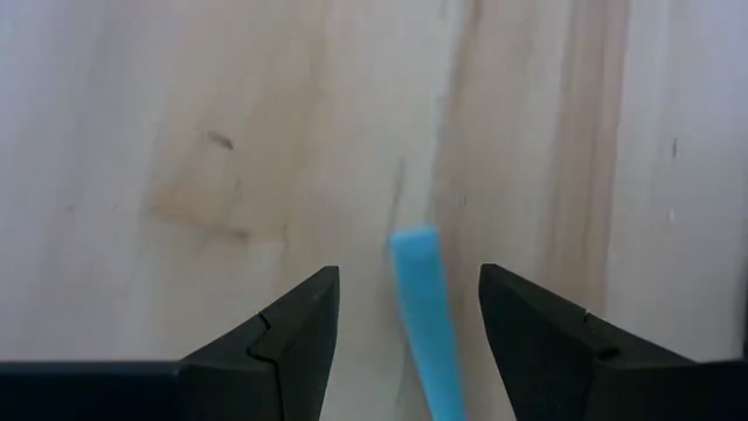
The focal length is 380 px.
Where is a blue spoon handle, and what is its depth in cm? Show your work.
Location: (423, 310)
Edges: (404, 329), (452, 321)
Span in pixels = √((452 − 404)² + (329 − 321)²) = 49 px
Real span ≈ 1.6 cm
Distance from the camera = focal length × real span ÷ span in pixels = 380 × 1.6 ÷ 49 = 12.4 cm
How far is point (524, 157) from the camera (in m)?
0.139
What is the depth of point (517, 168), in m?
0.138
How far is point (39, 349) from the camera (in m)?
0.107
